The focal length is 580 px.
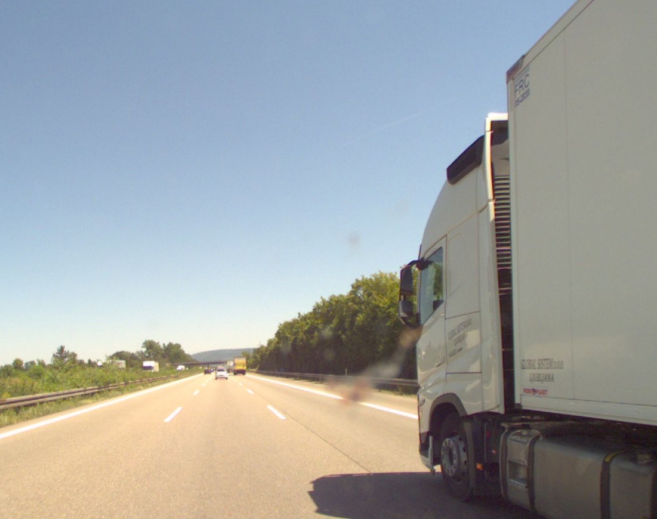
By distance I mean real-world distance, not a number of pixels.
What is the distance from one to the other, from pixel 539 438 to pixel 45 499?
5193 millimetres

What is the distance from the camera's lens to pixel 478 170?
248 inches

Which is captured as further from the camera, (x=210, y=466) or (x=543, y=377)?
(x=210, y=466)

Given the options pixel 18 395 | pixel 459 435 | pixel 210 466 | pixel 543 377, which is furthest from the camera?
pixel 18 395

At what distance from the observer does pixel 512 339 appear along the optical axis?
540cm

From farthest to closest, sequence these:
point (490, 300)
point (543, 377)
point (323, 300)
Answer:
1. point (323, 300)
2. point (490, 300)
3. point (543, 377)

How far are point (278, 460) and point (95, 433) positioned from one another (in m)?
5.94

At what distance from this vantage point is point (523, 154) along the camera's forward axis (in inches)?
220

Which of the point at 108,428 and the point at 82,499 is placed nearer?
the point at 82,499

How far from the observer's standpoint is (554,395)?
4808 millimetres

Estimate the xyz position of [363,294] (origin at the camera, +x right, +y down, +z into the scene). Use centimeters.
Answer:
(279, 325, 5378)

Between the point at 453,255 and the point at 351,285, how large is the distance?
152ft

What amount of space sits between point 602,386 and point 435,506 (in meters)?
2.75

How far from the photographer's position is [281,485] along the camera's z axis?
7085mm

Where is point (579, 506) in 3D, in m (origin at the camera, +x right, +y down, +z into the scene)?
(1.79, 1.79, 4.41)

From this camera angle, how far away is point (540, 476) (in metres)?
5.00

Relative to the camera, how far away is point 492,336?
580 cm

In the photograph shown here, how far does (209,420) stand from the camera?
1596 cm

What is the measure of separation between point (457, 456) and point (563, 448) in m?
2.11

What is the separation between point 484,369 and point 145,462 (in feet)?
18.2

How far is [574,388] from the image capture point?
176 inches

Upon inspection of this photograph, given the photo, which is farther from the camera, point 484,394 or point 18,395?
point 18,395

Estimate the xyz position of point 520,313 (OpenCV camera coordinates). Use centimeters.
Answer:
(158, 49, 536)
